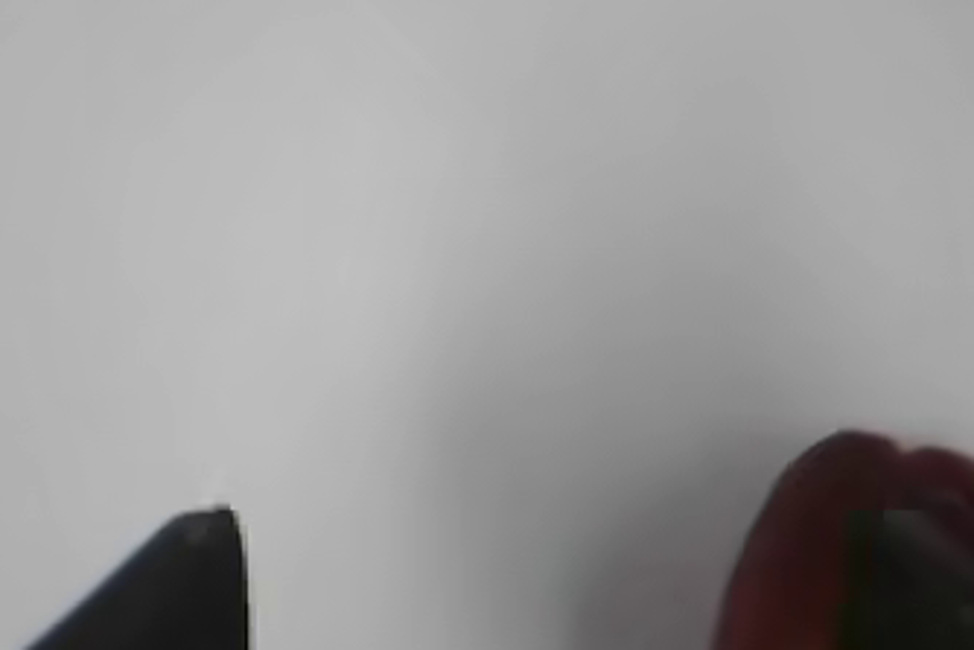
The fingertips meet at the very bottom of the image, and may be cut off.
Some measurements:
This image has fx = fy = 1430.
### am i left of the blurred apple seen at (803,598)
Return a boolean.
true

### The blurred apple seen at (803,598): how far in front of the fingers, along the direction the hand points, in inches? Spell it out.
five inches

